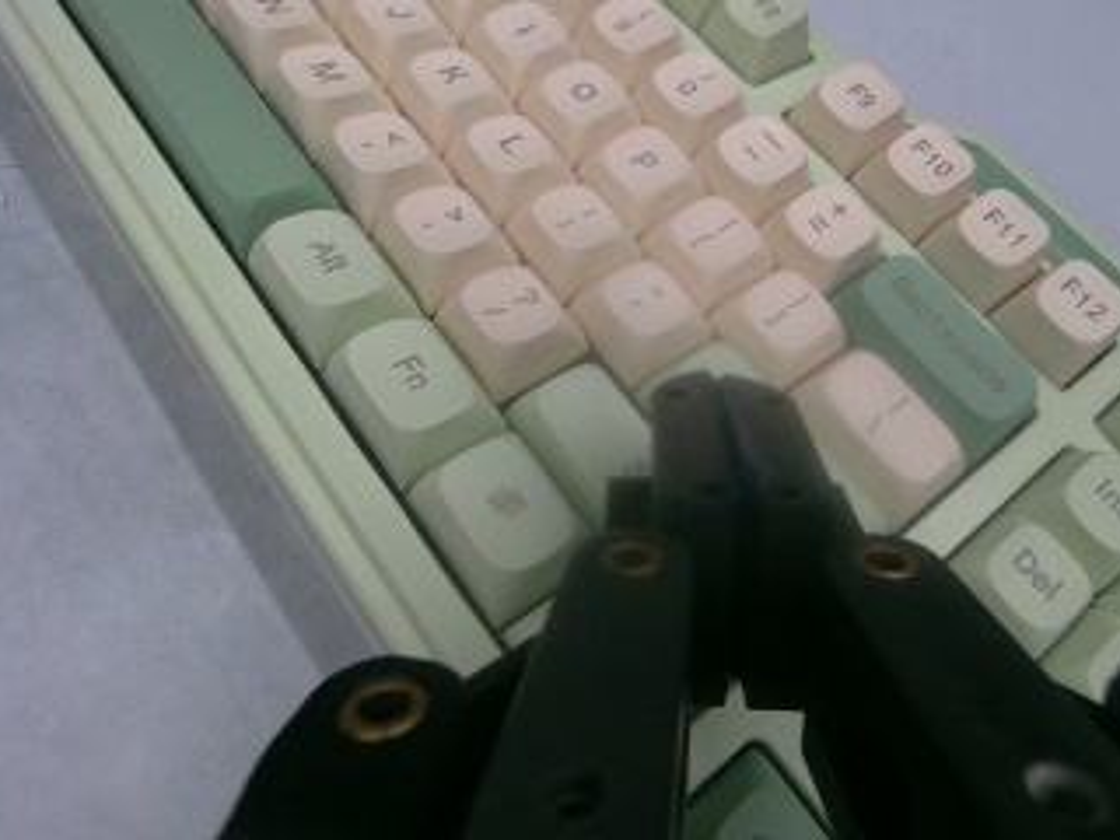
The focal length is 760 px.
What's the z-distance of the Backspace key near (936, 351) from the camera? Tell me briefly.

The Backspace key near (936, 351) lies at roughly 12.5 centimeters from the camera.

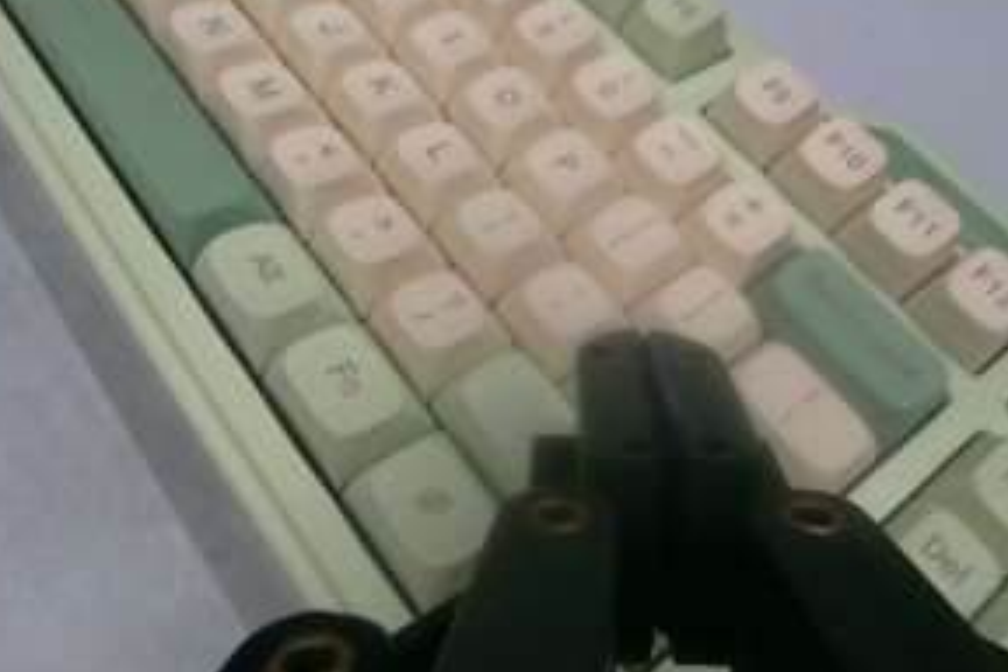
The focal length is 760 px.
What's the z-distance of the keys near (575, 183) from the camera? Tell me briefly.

The keys near (575, 183) lies at roughly 13.9 centimeters from the camera.

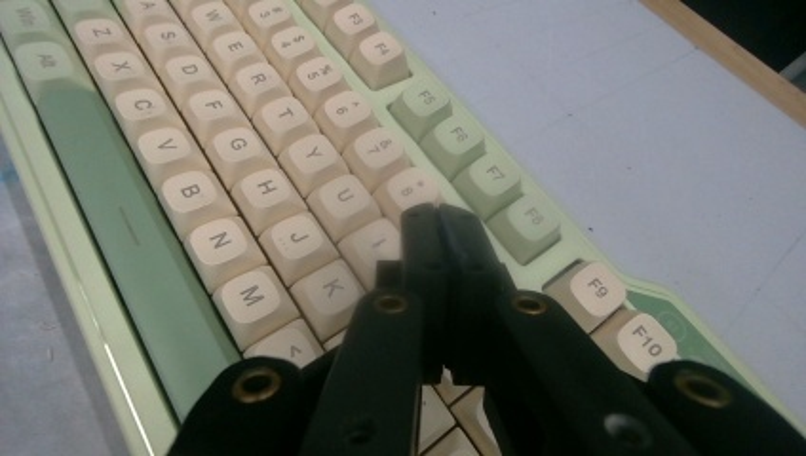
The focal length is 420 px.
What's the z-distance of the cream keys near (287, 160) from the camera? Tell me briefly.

The cream keys near (287, 160) lies at roughly 13.3 centimeters from the camera.

